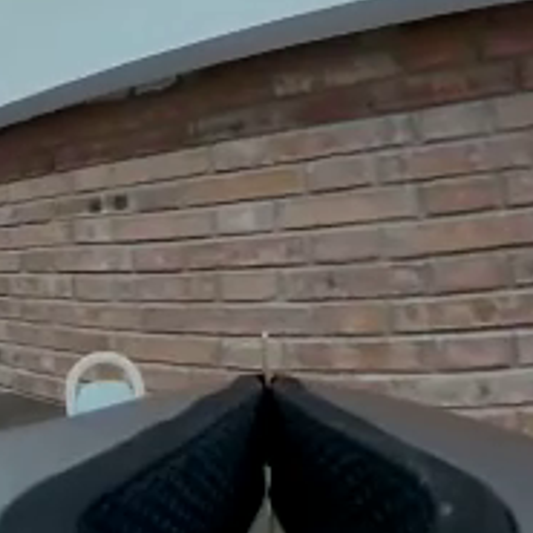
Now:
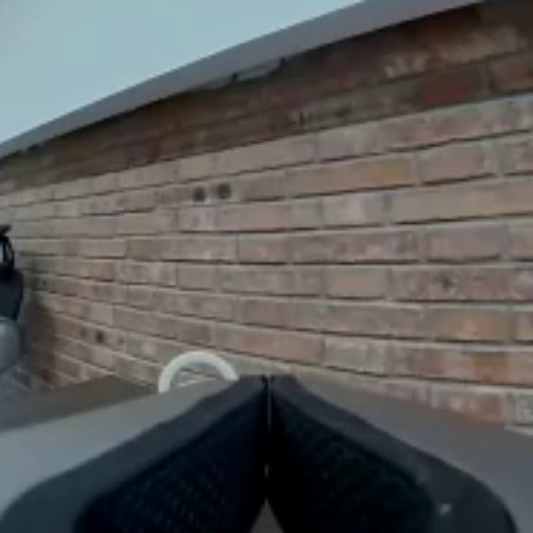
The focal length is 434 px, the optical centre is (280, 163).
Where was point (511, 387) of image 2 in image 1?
[394, 374]
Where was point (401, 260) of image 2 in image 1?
[290, 263]
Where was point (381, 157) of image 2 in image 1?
[270, 168]
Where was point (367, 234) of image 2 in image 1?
[257, 240]
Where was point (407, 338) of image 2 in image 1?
[298, 335]
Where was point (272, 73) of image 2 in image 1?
[168, 88]
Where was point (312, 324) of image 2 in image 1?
[209, 327]
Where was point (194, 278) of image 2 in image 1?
[91, 288]
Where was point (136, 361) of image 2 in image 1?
[35, 376]
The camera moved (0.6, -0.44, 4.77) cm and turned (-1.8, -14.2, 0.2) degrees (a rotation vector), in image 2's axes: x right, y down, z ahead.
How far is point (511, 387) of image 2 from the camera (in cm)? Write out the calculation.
Same point in image 1: (394, 374)
Lens distortion: too large to triangulate
Depth ≈ 51.7 cm
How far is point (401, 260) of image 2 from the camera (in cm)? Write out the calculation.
Same point in image 1: (290, 263)
Lens distortion: small
With the camera's turn undone = (290, 263) rotated by (1.8, 14.2, -0.2) degrees = (400, 252)
Shift in y = 252 - 260 = -8 px, too small to triangulate
Depth ≈ 63.7 cm
